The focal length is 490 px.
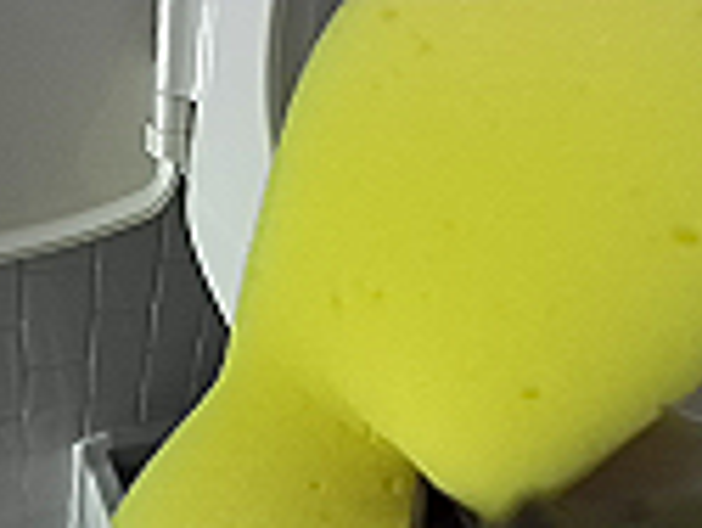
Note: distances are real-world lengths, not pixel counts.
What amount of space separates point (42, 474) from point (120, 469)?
0.115 m

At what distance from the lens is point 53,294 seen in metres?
0.655

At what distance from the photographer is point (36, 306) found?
25.58 inches

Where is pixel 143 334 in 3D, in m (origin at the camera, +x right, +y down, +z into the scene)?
(-0.314, 0.107, 0.761)

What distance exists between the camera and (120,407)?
32.04 inches

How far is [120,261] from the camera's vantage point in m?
0.679

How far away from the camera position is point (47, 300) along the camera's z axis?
655mm

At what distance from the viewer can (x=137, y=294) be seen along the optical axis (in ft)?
2.367

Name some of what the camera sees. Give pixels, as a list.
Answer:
- white toilet (233, 154)
- sponge (513, 255)

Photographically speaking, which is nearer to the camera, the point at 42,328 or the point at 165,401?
the point at 42,328

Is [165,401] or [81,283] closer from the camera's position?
[81,283]

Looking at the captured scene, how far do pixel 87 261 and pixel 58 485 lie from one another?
1.414ft

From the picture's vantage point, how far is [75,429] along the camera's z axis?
78.8 cm

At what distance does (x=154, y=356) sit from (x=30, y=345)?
171 millimetres

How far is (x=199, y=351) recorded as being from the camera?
844 millimetres

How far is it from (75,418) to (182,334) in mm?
200

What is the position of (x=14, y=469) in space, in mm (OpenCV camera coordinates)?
(-506, 309, 761)
